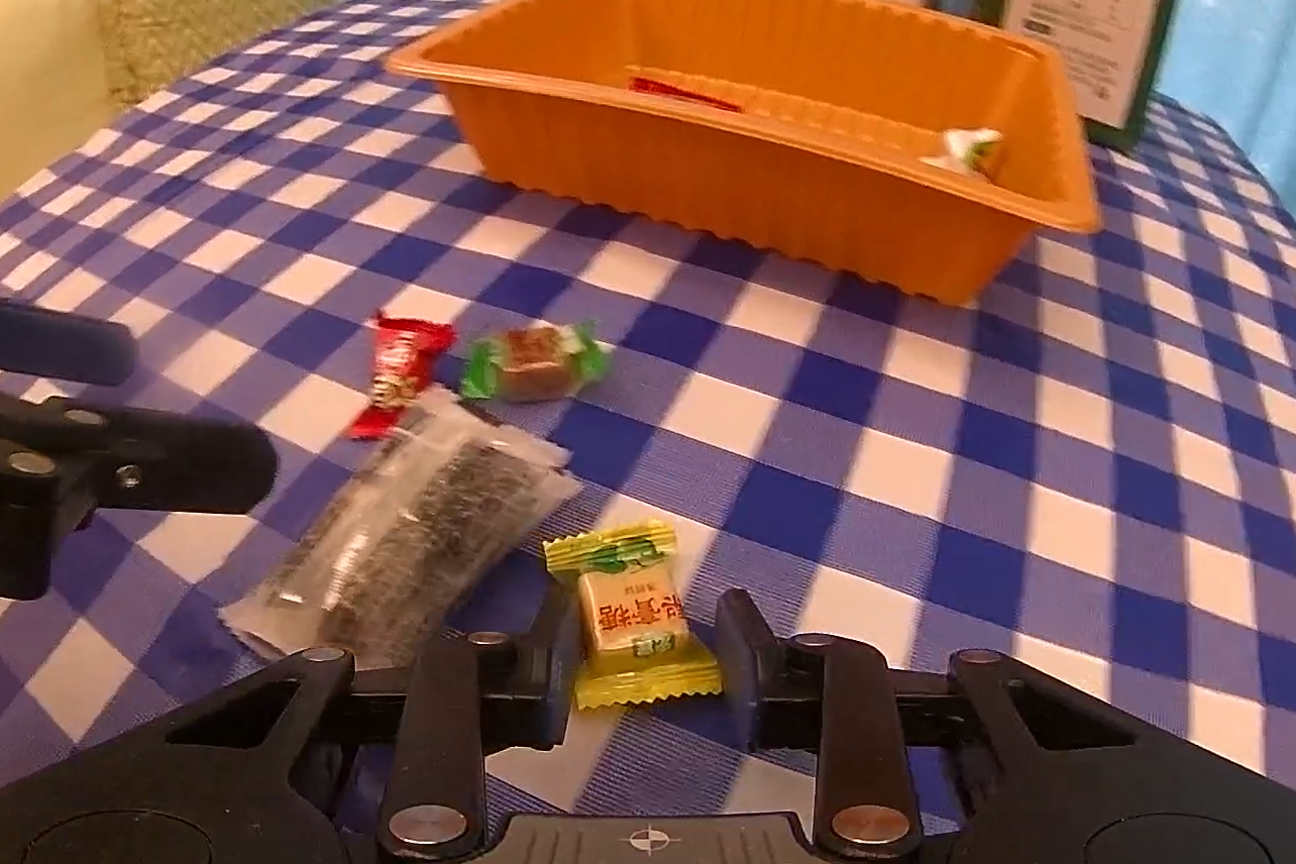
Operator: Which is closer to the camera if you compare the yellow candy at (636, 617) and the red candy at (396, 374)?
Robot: yellow candy
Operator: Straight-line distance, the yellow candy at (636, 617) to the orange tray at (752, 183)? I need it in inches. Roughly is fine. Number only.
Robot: 7
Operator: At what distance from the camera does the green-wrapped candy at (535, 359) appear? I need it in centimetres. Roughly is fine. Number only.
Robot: 22
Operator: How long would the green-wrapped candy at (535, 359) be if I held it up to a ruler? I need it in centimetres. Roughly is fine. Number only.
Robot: 4
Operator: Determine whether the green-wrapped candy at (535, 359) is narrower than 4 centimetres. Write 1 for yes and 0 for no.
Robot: 1
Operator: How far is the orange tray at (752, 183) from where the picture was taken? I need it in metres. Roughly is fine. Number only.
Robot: 0.26
